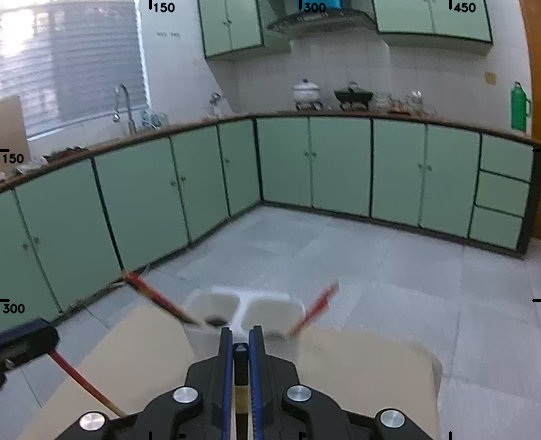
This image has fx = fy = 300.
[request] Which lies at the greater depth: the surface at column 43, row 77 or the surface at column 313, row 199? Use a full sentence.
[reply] Of the surface at column 43, row 77 and the surface at column 313, row 199, the one farther from the camera is the surface at column 313, row 199.
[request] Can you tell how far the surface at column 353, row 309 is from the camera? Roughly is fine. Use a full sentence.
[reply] The scene depth at the surface at column 353, row 309 is 1.3 m.
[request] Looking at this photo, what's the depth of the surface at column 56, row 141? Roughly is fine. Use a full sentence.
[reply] The surface at column 56, row 141 sits 1.5 m from the camera.
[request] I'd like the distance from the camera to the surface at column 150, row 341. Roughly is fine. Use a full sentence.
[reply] The camera is separated from the surface at column 150, row 341 by 0.5 m.
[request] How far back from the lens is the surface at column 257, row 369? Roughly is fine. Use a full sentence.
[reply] By my estimate, the surface at column 257, row 369 is 0.1 m from the camera.
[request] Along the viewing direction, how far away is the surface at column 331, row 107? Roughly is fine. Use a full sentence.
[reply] The surface at column 331, row 107 has a depth from the camera of 2.5 m.
